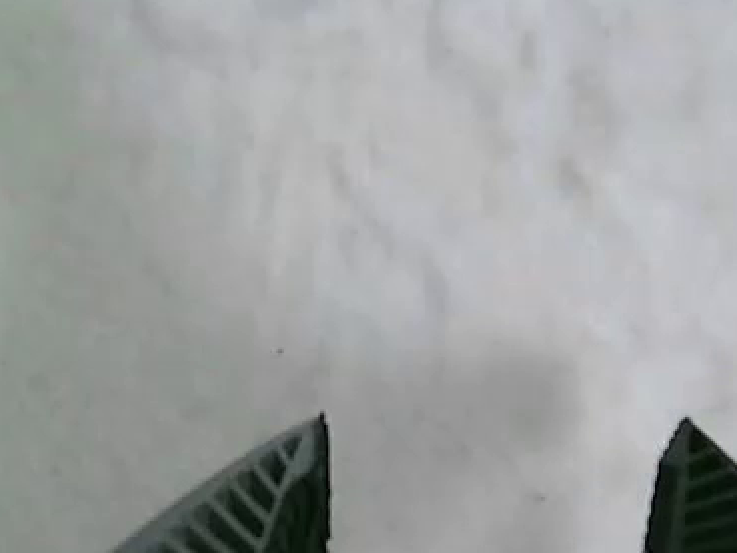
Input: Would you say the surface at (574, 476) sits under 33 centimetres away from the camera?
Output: yes
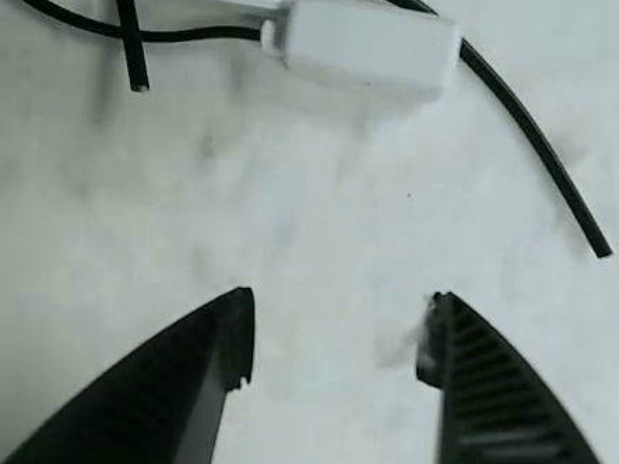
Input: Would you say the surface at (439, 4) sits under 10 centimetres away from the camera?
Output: no
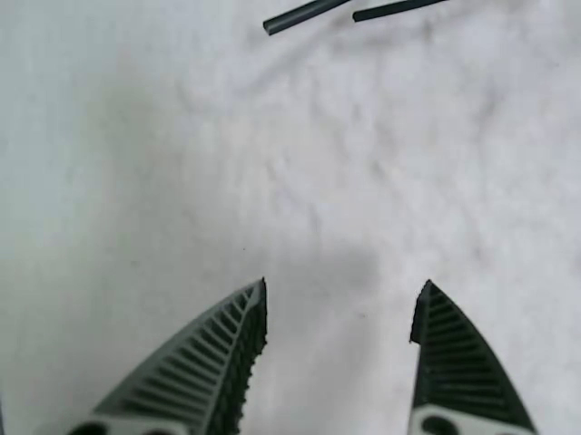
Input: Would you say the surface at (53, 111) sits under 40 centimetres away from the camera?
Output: yes
